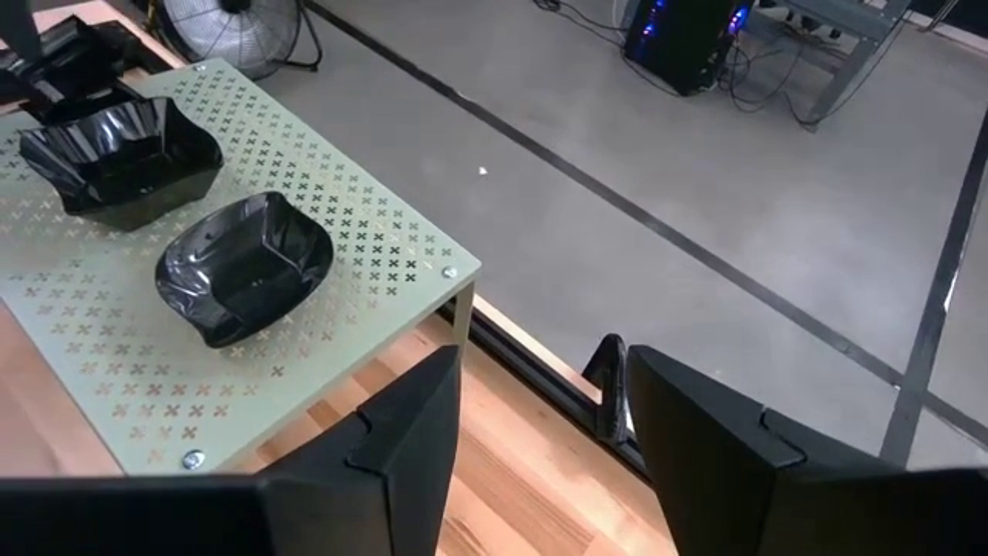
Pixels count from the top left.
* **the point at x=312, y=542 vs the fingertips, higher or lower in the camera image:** lower
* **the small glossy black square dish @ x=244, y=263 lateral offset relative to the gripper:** 16.5 cm left
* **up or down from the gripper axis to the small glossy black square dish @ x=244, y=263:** down
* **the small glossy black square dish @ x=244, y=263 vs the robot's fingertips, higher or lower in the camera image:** higher
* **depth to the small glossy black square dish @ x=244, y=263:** 29.6 cm
